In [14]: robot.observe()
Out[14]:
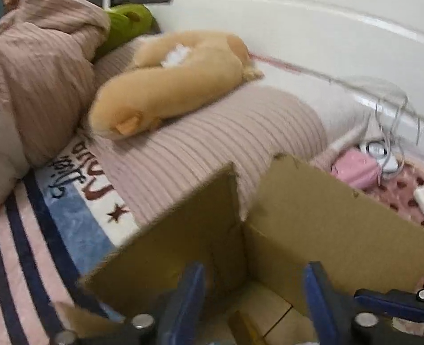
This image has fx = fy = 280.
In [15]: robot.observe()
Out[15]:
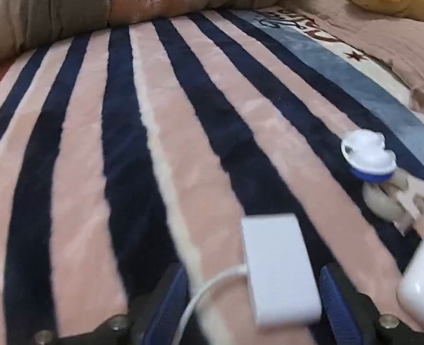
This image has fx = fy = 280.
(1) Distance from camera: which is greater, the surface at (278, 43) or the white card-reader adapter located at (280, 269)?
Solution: The surface at (278, 43)
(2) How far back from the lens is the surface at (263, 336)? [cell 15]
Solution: 9.6 cm
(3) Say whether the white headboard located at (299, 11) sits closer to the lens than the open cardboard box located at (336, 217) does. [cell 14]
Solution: No
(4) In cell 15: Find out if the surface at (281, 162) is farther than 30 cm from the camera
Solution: No
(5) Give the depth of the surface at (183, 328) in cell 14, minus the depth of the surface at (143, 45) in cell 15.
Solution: -25.4 cm
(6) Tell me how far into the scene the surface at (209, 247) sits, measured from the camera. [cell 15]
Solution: 12.7 cm
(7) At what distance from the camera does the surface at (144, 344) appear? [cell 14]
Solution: 7.1 cm
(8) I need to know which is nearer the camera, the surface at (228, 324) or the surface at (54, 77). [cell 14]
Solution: The surface at (228, 324)
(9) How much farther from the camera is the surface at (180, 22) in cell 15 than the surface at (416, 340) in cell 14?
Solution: 35.9 cm
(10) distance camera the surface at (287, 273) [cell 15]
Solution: 10.5 cm
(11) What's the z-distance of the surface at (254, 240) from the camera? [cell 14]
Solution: 23.6 cm
